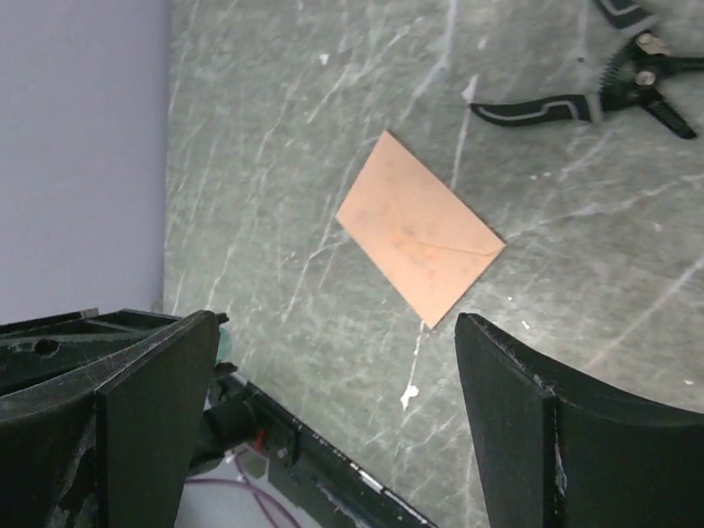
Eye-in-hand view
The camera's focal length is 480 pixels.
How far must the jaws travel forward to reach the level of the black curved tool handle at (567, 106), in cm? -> The black curved tool handle at (567, 106): 22.2 centimeters.
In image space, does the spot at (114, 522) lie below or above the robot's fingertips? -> The spot at (114, 522) appears below the robot's fingertips in the picture.
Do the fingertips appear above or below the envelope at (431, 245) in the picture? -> In the picture, the fingertips are below the envelope at (431, 245).
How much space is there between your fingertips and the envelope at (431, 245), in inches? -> About 12.1 inches from the envelope at (431, 245).
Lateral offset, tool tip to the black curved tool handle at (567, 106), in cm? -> Roughly 15.6 centimeters to the right for the black curved tool handle at (567, 106).
